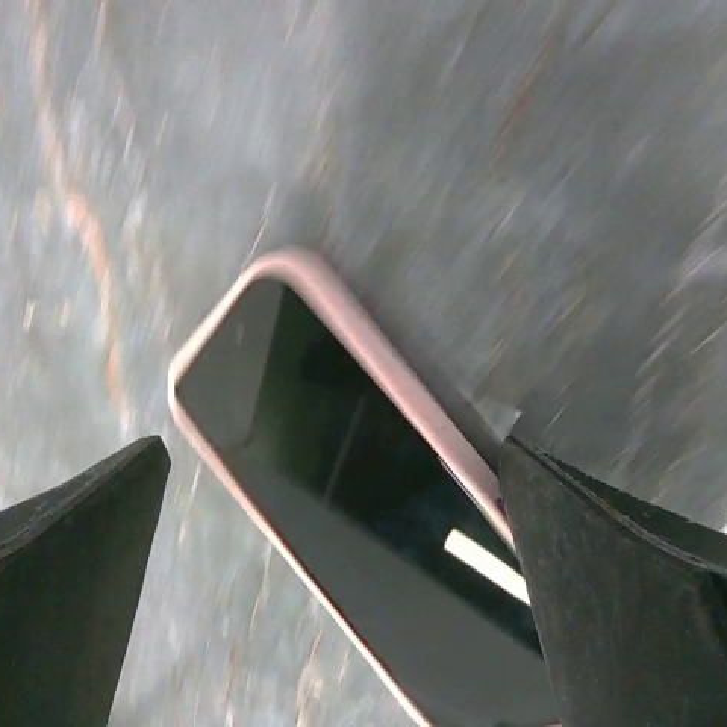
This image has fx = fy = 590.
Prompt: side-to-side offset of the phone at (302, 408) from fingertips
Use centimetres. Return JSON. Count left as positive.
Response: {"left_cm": 0.9}

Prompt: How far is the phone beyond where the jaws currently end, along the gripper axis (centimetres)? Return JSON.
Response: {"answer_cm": 2.1}

